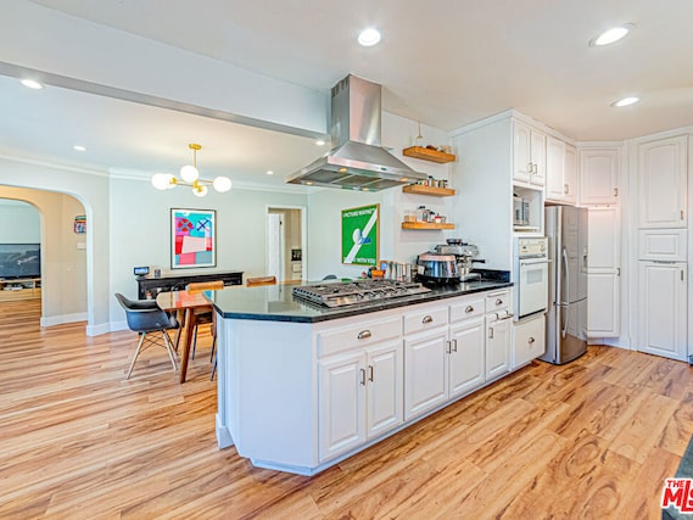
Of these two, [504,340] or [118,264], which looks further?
[118,264]

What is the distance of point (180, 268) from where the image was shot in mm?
5210

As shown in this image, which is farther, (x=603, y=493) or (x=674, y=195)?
(x=674, y=195)

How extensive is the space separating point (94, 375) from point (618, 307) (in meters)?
5.71

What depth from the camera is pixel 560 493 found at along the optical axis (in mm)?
1672

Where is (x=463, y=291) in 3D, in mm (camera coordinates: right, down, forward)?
(855, 235, 2430)

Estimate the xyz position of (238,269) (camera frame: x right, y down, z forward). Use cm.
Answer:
(-201, 18, 583)

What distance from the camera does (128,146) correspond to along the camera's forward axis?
3.59 m

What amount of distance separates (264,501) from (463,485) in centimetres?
102

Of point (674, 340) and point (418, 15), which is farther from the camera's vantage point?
point (674, 340)

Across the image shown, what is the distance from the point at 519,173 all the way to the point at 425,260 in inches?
46.9

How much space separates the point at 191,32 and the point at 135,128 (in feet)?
5.83

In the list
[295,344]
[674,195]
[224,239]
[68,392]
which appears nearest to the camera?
[295,344]

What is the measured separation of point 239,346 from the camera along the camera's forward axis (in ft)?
5.74

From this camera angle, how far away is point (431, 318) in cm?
222

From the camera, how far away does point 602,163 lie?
3926mm

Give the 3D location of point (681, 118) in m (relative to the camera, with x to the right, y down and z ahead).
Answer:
(3.19, -1.35, 3.27)

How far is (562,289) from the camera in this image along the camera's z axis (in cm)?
338

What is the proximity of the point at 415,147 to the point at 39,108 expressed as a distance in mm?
3225

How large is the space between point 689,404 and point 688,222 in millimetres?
1988

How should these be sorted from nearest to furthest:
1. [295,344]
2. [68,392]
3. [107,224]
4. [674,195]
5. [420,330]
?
[295,344]
[420,330]
[68,392]
[674,195]
[107,224]

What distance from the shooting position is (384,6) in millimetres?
1633

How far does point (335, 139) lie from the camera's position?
2.46 metres
